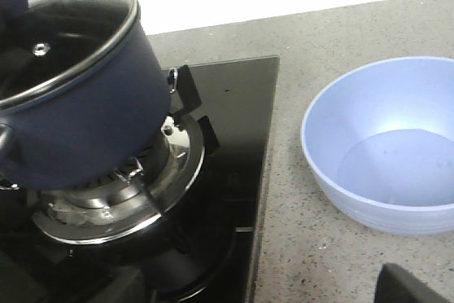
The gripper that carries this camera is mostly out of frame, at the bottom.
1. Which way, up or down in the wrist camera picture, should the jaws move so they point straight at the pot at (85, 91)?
up
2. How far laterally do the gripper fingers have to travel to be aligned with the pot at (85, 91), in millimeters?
left by 114
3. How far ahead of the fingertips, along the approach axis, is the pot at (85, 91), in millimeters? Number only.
169
